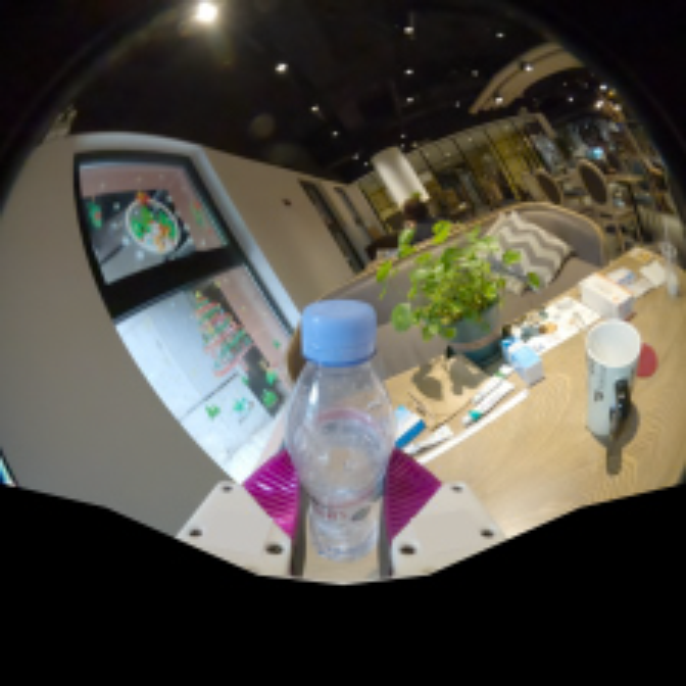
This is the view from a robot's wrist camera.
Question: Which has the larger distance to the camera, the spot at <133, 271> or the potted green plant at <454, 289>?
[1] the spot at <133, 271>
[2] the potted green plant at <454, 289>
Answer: 1

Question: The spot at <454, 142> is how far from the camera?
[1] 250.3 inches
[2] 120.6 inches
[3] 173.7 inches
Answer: 3

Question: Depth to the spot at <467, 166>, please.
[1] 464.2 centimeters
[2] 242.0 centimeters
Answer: 1

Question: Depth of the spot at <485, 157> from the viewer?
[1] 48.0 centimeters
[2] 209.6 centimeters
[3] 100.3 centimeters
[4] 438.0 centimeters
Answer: 4

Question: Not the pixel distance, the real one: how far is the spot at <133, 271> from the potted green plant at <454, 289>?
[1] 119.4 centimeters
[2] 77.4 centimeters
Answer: 1

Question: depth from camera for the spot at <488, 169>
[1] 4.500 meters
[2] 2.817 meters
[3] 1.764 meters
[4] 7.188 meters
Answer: 1

